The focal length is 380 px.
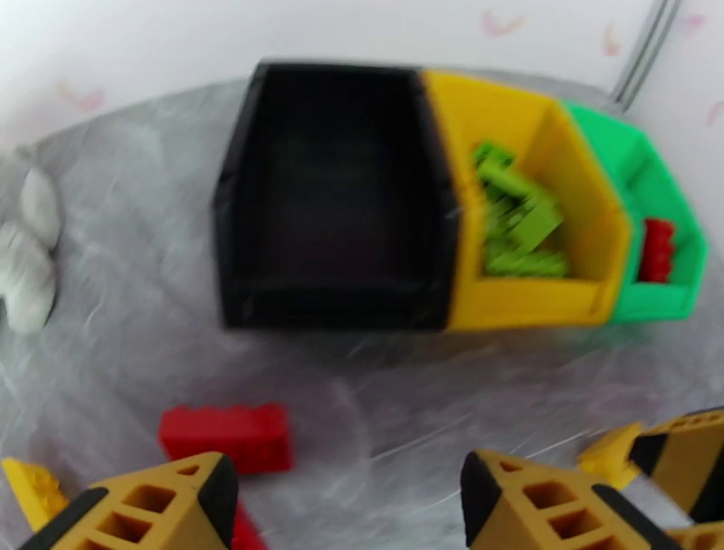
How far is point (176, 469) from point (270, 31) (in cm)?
38.2

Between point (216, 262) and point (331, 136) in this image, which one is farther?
point (331, 136)

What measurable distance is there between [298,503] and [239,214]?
0.154 m

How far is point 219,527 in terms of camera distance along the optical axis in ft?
0.242

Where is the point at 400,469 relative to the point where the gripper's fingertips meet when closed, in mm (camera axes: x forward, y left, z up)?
(97, -24, -53)

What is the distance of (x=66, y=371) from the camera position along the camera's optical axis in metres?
0.191

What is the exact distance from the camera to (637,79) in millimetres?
406

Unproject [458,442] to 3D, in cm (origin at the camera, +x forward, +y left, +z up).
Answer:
(19.6, -6.1, -9.0)

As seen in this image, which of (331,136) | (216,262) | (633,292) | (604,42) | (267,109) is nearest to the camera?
(216,262)

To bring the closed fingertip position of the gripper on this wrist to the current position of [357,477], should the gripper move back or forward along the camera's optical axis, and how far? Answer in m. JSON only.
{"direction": "forward", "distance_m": 0.094}

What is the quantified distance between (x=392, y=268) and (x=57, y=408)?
24.7 cm

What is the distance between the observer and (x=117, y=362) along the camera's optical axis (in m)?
0.200

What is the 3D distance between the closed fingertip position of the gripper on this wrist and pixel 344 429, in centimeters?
11.1

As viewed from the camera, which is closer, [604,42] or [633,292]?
[633,292]

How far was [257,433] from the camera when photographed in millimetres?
160

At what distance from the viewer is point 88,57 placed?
252mm

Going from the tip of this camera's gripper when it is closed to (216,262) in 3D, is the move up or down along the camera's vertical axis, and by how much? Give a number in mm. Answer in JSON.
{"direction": "up", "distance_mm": 58}

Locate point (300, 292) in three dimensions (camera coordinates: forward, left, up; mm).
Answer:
(187, 25, -4)

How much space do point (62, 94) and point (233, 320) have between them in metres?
0.346

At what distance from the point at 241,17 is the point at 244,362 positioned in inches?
12.50

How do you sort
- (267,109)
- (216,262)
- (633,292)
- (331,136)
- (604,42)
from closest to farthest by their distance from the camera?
(216,262)
(633,292)
(267,109)
(331,136)
(604,42)

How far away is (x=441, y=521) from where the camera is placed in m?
0.173

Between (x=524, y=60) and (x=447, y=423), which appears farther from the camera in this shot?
(x=524, y=60)

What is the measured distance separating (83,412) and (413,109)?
0.951 ft

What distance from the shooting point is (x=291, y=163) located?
283mm

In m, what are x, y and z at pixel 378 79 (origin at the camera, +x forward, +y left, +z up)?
(0.240, -0.019, 0.145)

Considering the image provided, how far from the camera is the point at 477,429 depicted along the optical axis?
0.200 meters
